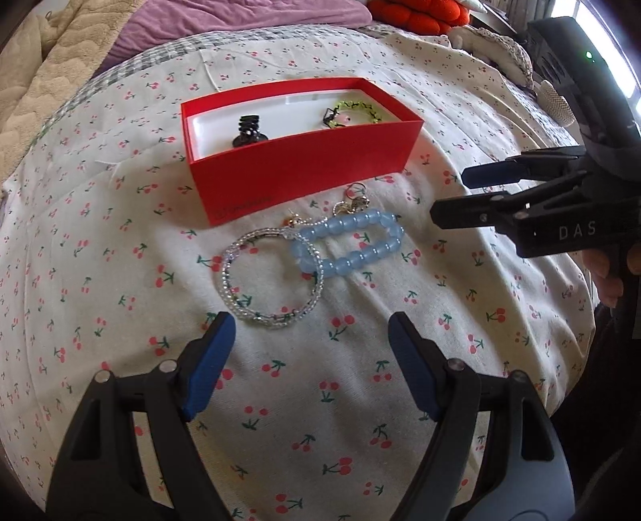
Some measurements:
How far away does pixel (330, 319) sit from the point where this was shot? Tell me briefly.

The depth of pixel (330, 319) is 14 cm.

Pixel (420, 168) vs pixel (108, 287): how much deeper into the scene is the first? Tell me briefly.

With pixel (108, 287) set to zero depth, pixel (420, 168) sits at 9 cm.

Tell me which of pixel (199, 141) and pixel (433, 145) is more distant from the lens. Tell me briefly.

Comparing how far pixel (199, 141) and pixel (433, 145) are from the camera, the farther is pixel (433, 145).

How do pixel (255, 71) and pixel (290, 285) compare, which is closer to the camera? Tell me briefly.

Of pixel (255, 71) and pixel (290, 285), nearest the camera position is pixel (290, 285).

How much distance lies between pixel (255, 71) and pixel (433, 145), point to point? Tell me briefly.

A straight line from pixel (255, 71) to pixel (433, 145) would be 27 cm long.

